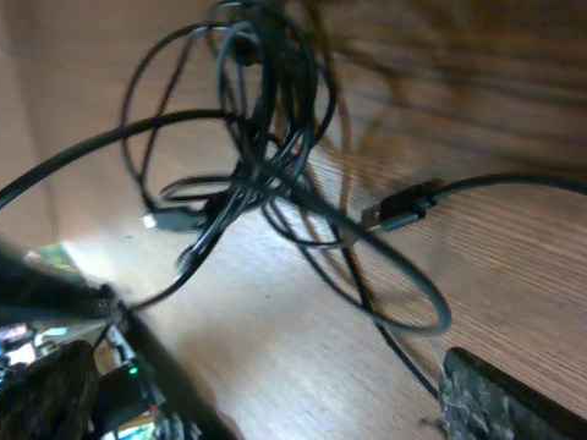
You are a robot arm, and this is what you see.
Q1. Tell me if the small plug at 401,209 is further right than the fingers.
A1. yes

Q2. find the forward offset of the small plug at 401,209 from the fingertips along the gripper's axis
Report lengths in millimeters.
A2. 76 mm

